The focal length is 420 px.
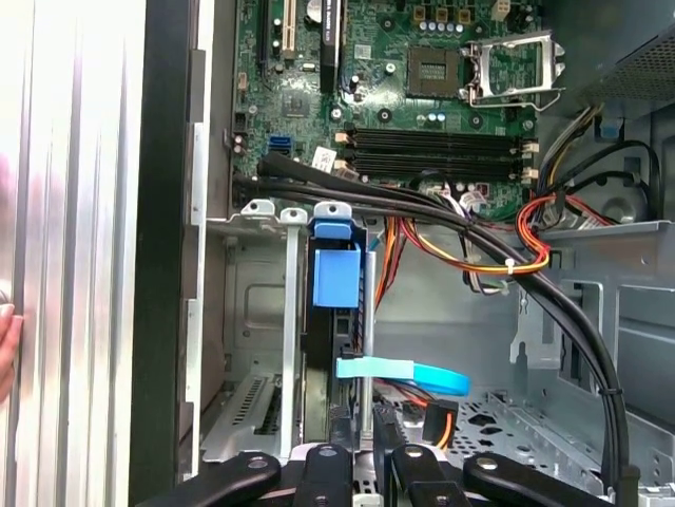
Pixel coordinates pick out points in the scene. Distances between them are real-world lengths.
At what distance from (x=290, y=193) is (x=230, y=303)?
0.123 metres

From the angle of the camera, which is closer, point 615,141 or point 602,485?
point 602,485

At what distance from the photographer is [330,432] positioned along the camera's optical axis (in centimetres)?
13.8

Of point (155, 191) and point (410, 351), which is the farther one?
point (410, 351)

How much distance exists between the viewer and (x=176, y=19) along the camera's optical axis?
0.568ft

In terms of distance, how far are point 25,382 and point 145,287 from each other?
0.257 metres

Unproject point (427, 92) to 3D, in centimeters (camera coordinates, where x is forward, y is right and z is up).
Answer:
(33.4, 7.2, 13.3)

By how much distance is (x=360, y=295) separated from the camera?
0.202 m

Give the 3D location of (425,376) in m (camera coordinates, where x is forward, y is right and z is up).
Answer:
(0.186, 0.039, -0.053)

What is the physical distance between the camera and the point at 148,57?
6.79 inches

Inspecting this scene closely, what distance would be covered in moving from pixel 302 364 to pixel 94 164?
0.267 meters

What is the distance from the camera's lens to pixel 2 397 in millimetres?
326

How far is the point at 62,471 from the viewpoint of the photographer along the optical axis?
0.341 metres

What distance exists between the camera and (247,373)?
34.1 centimetres

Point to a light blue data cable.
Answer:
[406, 372]

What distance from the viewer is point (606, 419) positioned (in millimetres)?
219

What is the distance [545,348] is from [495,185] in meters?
0.133

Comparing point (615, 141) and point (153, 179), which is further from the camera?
point (615, 141)
